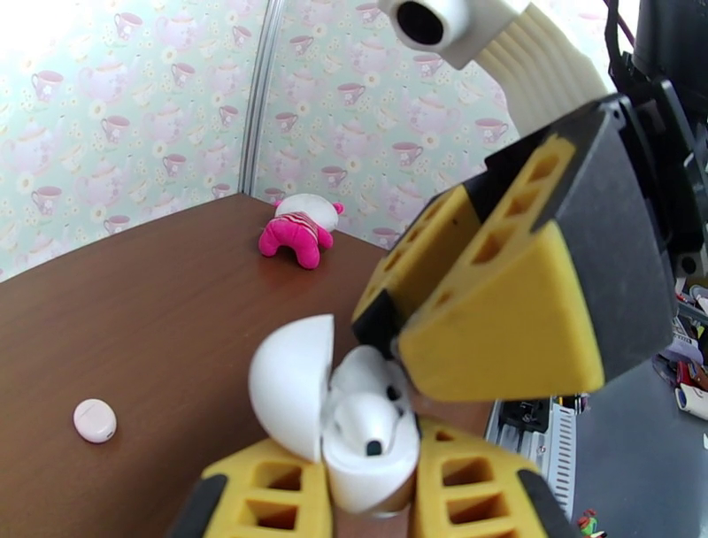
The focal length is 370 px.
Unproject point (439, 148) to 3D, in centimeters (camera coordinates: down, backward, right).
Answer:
(-22.1, -75.7, 15.9)

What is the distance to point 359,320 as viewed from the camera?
0.362 ft

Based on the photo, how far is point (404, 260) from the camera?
0.387 ft

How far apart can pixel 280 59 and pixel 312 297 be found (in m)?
0.659

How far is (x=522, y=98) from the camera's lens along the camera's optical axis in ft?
0.393

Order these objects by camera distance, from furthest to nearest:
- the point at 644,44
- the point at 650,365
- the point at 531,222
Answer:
the point at 650,365
the point at 644,44
the point at 531,222

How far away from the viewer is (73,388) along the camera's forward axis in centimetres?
28.7

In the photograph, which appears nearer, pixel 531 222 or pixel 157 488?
pixel 531 222

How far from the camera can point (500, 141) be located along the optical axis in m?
0.698

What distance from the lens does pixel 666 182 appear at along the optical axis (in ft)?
0.249

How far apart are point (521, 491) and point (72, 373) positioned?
0.452m

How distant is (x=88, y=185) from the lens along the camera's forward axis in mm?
539

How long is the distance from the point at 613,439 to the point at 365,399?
0.508 meters

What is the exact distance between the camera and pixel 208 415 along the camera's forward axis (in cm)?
32.9

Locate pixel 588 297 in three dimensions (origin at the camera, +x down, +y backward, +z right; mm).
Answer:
(8, -57, 40)

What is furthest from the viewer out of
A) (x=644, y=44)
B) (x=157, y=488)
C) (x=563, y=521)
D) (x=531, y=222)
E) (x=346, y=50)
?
(x=346, y=50)

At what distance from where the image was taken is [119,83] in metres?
0.528

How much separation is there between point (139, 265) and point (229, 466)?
0.581 meters

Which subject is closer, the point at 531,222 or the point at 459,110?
the point at 531,222

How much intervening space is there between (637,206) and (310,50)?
92.6 cm

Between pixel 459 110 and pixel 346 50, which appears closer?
pixel 459 110

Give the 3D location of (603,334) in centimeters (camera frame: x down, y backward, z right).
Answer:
(1.5, -5.7, 4.5)

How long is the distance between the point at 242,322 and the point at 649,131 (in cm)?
48.7
